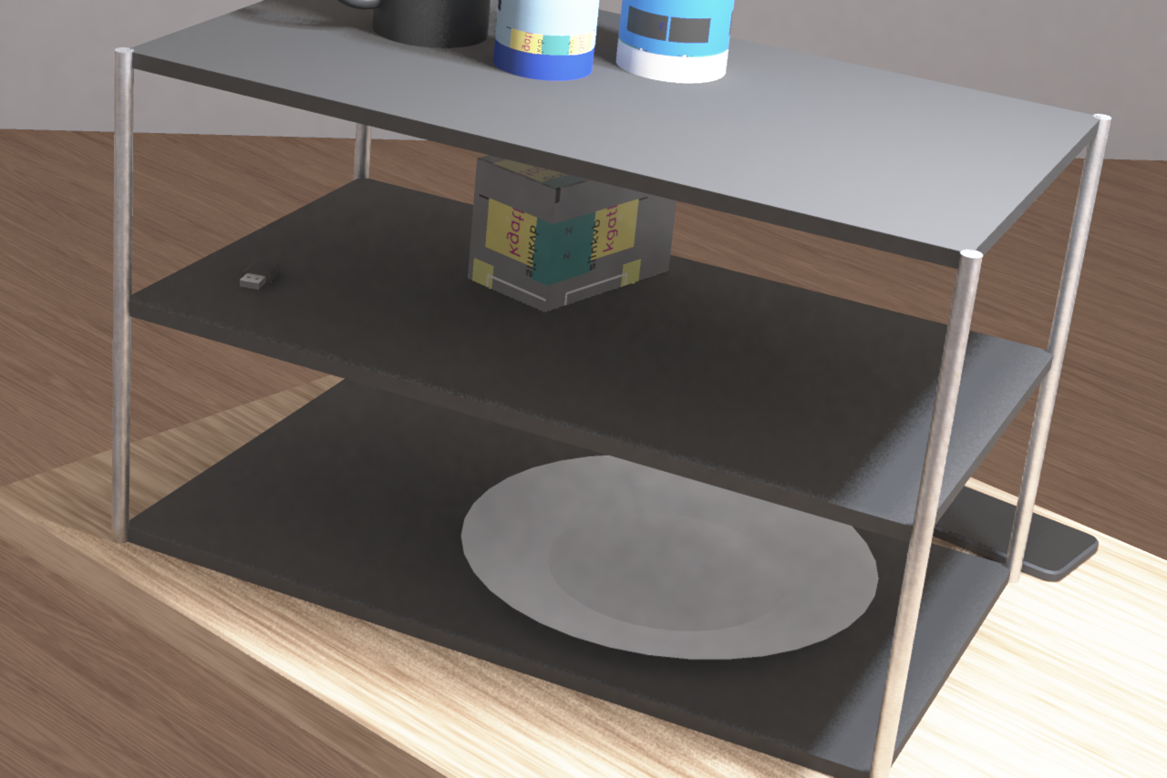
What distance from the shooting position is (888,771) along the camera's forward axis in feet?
3.910

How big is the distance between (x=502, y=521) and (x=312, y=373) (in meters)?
2.484

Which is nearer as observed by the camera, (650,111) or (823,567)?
(650,111)

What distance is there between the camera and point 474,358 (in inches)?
50.29

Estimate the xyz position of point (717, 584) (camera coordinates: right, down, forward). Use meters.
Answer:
(0.082, 0.119, 1.365)

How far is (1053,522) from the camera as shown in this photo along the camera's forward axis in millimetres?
1495

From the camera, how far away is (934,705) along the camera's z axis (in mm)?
1286

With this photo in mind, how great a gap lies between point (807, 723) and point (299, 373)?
2.675 meters

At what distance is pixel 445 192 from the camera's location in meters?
4.732

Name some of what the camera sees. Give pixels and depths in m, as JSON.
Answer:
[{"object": "plate", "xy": [665, 561], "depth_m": 1.385}]

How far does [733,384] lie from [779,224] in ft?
0.607

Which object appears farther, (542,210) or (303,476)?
(303,476)

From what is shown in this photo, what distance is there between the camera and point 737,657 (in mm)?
1261

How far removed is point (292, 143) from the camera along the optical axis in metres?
4.929

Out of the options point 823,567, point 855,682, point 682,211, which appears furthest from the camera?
point 682,211

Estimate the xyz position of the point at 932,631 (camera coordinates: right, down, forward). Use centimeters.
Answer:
(21.0, 14.6, 134.5)

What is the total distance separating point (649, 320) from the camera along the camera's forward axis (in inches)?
53.29

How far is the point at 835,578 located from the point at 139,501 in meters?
0.441
